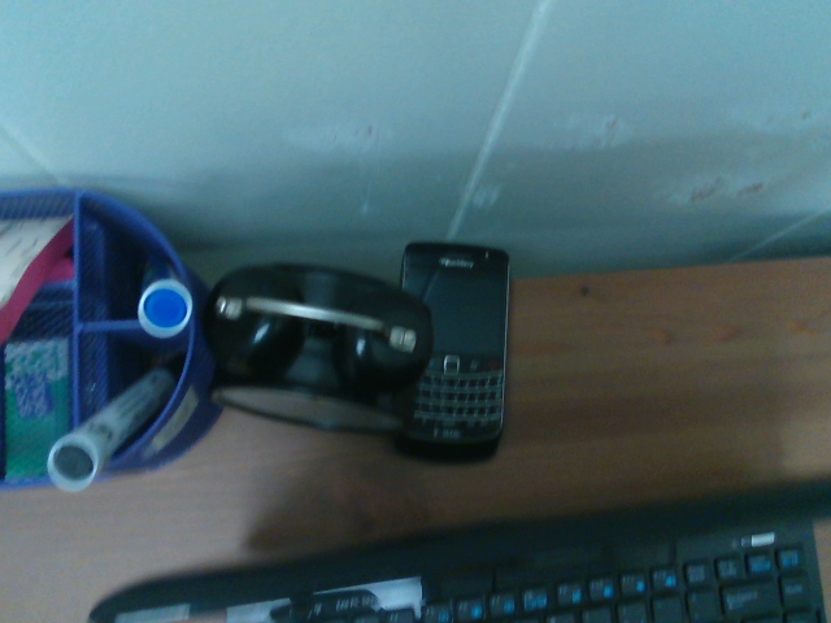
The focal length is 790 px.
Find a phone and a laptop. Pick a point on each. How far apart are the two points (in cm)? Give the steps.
Phone: pixel (456, 345), depth ~ 41.8 cm
Laptop: pixel (573, 584), depth ~ 38.4 cm
Offset across the image ~ 12.6 cm
Depth offset = 41.8 - 38.4 = 3.4 cm
Total distance = sqrt(offset across the image**2 + depth offset**2) = sqrt(12.6**2 + 3.4**2) = 13.1 cm
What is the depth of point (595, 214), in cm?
44.9
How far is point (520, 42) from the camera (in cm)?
26.0
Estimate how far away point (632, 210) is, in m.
0.448
